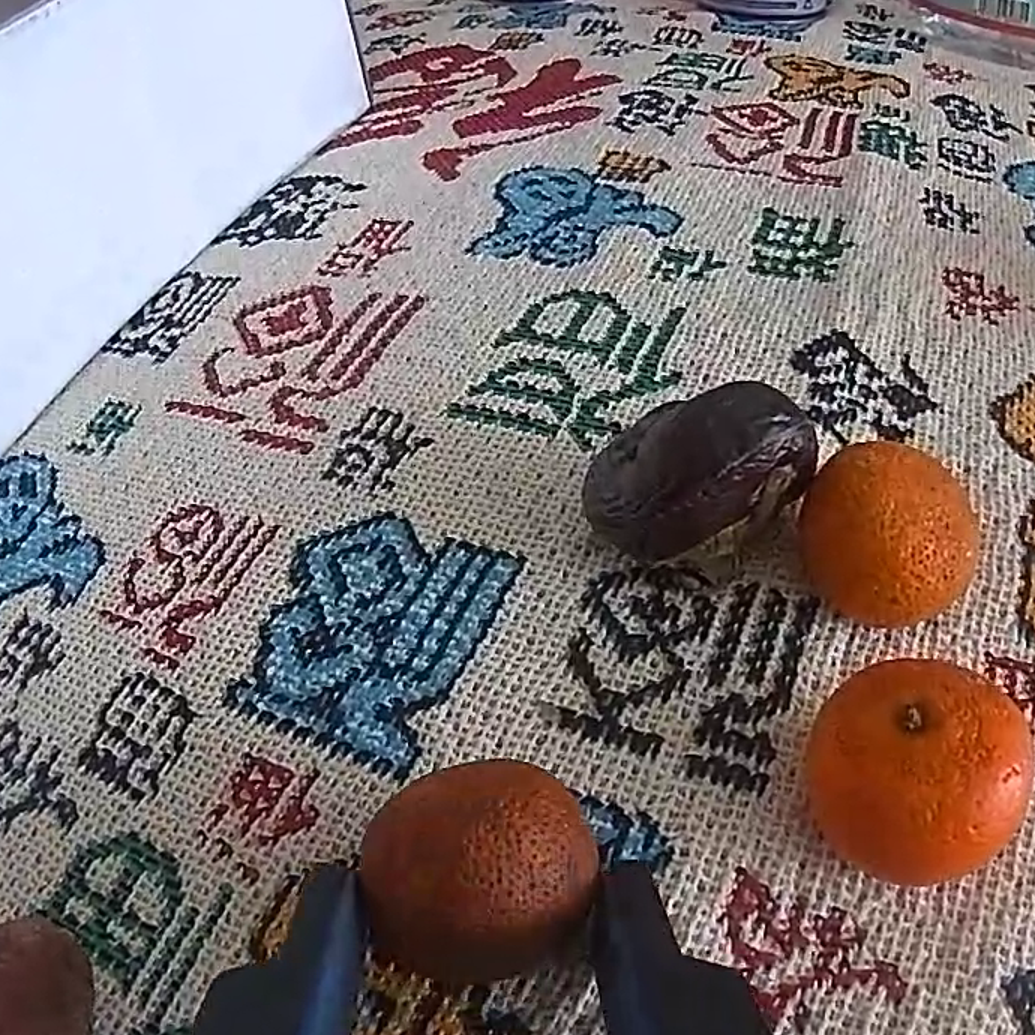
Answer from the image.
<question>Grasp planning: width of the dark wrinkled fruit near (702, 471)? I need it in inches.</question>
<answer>1.0</answer>
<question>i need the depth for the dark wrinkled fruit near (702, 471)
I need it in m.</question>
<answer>0.139</answer>
